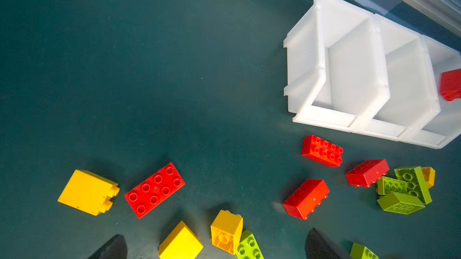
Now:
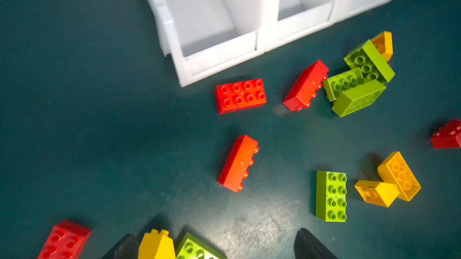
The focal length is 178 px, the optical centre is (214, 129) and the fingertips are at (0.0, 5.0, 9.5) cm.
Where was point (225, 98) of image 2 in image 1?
[315, 146]
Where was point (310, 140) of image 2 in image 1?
[355, 215]
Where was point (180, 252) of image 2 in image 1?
[243, 241]
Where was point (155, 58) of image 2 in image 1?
[266, 92]
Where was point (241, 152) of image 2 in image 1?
[316, 191]
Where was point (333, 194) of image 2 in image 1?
out of view
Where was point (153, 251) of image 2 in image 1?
[234, 226]
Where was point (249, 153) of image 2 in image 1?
[321, 195]
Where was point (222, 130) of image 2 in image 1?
[299, 168]
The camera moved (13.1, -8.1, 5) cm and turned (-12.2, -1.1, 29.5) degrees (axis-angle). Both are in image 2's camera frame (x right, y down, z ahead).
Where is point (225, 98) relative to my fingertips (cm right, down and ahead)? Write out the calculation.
Same point in image 1: (315, 146)
Lens distortion: small
With the camera's turn undone = (315, 146) rotated by (12.2, 1.1, -29.5) degrees = (308, 54)
Disparity in x = 308 - 225 = 83 px
Pixels from centre = 308 - 214 = 94 px
Depth = (focal length · move right - pixels from centre · move ahead) / disparity = (178 · 13.1 - 94 · 5) / 83 = (2331.8 - 470) / 83 = 1861.8 / 83 = 22.4 cm
Right of the camera ≈ 1.4 cm
Down from the camera ≈ -3.7 cm
Offset = (right, down, depth) - fingertips = (1.4, -3.7, 22.4) - (0.0, 5.0, 9.5) = (1.4, -8.7, 12.9) cm
Is that point where the fingertips would close? no
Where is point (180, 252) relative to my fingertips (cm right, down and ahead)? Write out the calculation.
Same point in image 1: (243, 241)
Lens distortion: small
With the camera's turn undone = (243, 241) rotated by (12.2, 1.1, -29.5) degrees = (282, 169)
Disparity in x = 282 - 180 = 102 px
Pixels from centre = 282 - 214 = 68 px
Depth = (focal length · move right - pixels from centre · move ahead) / disparity = (178 · 13.1 - 68 · 5) / 102 = (2331.8 - 340) / 102 = 1991.8 / 102 = 19.5 cm
Right of the camera ≈ -3.6 cm
Down from the camera ≈ 12.6 cm
Offset = (right, down, depth) - fingertips = (-3.6, 12.6, 19.5) - (0.0, 5.0, 9.5) = (-3.6, 7.6, 10.0) cm
Is that point where the fingertips would close? no
